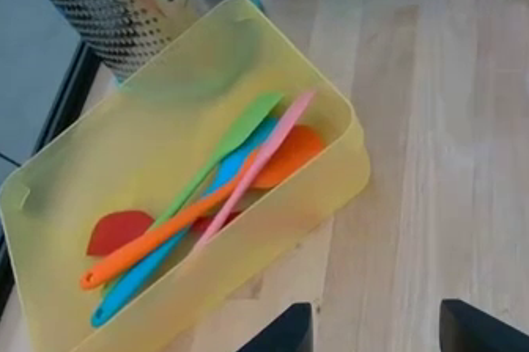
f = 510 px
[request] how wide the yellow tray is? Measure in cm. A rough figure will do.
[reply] 26 cm
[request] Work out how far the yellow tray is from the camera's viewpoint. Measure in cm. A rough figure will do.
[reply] 44 cm
